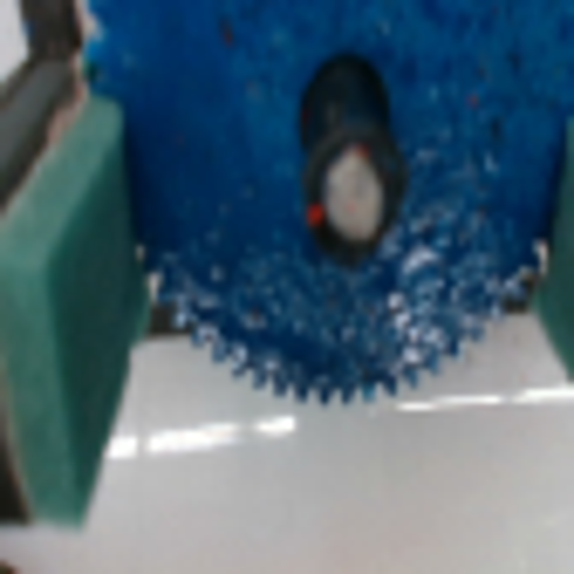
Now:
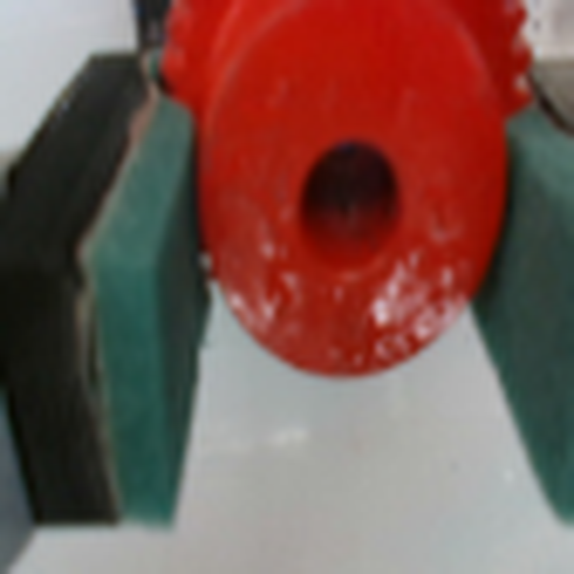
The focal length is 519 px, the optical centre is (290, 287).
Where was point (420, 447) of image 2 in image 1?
[395, 435]
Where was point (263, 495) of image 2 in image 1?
[242, 480]
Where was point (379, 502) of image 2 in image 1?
[355, 488]
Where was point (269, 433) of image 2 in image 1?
[247, 420]
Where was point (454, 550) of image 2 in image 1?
[431, 535]
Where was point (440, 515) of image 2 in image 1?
[417, 502]
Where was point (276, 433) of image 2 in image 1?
[254, 420]
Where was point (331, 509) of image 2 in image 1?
[309, 494]
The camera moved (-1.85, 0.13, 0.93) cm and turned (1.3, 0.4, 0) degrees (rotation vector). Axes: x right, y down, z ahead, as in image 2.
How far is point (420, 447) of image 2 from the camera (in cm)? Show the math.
Match in image 1: (395, 435)
Lens distortion: too large to triangulate
Depth by eye ≈ 35.4 cm
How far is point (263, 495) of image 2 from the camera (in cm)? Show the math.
Match in image 1: (242, 480)
Lens distortion: too large to triangulate
Depth by eye ≈ 36.2 cm
